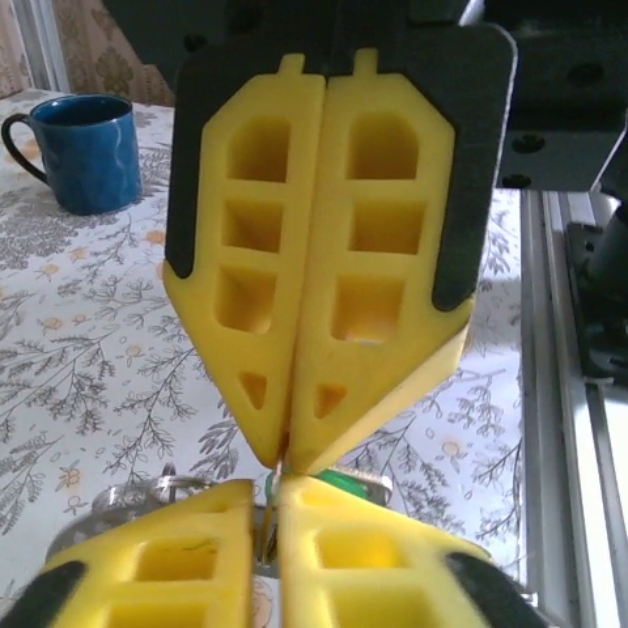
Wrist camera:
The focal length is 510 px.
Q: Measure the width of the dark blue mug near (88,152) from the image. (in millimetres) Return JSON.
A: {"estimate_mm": 116}
